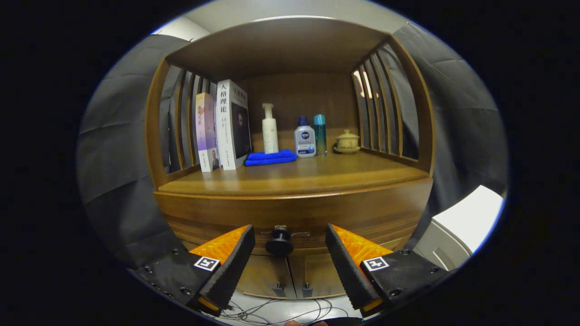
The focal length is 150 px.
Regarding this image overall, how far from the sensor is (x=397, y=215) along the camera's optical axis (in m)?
0.191

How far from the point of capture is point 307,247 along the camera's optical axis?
0.680ft

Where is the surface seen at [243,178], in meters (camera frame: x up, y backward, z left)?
(-0.020, -0.259, 0.091)

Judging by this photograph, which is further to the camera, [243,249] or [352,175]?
[352,175]

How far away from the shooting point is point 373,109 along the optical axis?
1.210 feet

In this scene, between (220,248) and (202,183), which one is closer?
(220,248)

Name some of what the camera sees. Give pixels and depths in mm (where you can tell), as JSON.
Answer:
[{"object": "small white bottle", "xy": [305, 138], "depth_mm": 407}, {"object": "white pump bottle", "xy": [269, 129], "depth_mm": 406}, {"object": "countertop", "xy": [290, 179], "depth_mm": 242}, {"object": "round black knob", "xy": [279, 243]}, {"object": "folded blue cloth", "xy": [270, 157], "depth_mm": 368}, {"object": "lidded cup", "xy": [347, 141], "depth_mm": 420}]

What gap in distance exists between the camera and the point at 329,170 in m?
0.280

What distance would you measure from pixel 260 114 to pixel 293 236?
1.501ft

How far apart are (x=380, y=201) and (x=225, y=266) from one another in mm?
207

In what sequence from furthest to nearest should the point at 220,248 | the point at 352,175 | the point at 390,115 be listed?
the point at 390,115 > the point at 352,175 > the point at 220,248

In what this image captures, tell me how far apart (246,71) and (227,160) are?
37.4 cm

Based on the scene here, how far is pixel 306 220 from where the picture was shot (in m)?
0.196

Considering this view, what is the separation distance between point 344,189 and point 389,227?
127 millimetres

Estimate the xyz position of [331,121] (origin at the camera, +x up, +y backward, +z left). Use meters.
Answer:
(0.193, -0.491, -0.133)

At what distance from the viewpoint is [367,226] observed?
0.197 meters

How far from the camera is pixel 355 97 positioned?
45.0 centimetres

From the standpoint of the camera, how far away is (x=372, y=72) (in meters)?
0.298
